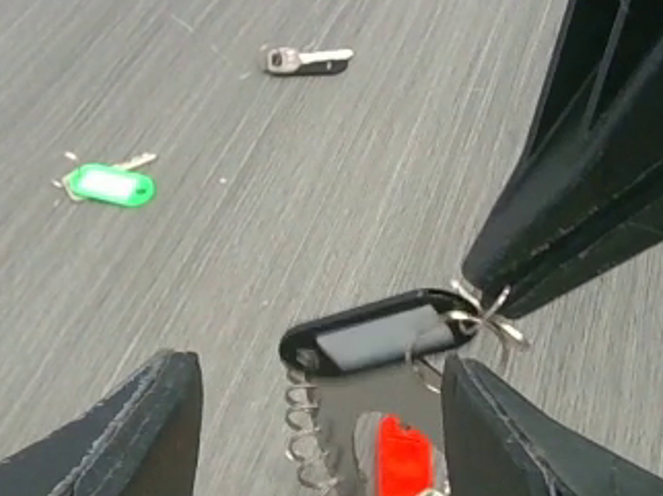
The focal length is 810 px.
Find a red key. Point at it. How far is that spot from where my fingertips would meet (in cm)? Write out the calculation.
Where the fingertips would meet: at (321, 373), depth ≈ 14.9 cm
Red key: at (404, 464), depth ≈ 31.4 cm
Forward = object depth - fingertip depth = 31.4 - 14.9 = 16.5 cm
Right of the fingertips ≈ 2.9 cm
Down from the fingertips ≈ 5.6 cm
Distance = √(forward² + right² + down²) = √(16.5² + 2.9² + 5.6²) = 17.7 cm
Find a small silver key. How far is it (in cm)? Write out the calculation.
Pixel: (285, 62)
Edges: (262, 61), (349, 61)
Apparent span = 349 - 262 = 87 px
Actual span ≈ 5.3 cm
Depth = focal length × actual span / apparent span = 810 × 5.3 / 87 = 49.3 cm
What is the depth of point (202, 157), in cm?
44.9
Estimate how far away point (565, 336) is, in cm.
35.5
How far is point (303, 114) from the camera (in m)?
0.469
